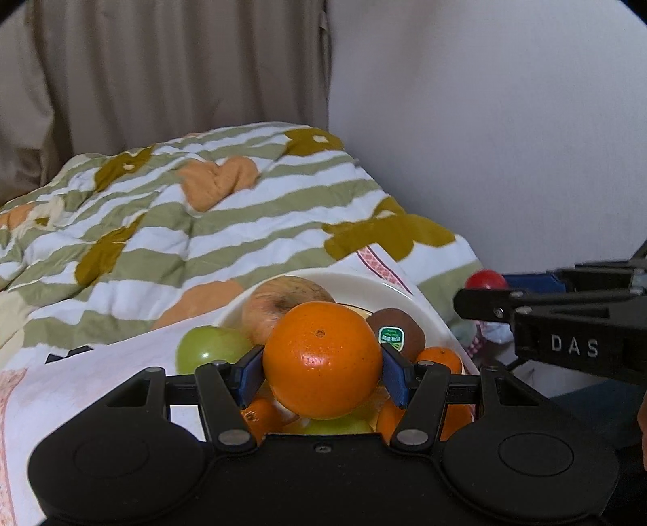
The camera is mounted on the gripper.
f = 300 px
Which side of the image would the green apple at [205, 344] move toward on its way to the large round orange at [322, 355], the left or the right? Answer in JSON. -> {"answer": "right"}
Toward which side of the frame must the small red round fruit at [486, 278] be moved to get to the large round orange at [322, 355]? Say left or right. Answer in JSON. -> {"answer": "left"}
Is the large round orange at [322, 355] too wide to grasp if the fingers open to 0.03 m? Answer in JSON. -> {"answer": true}
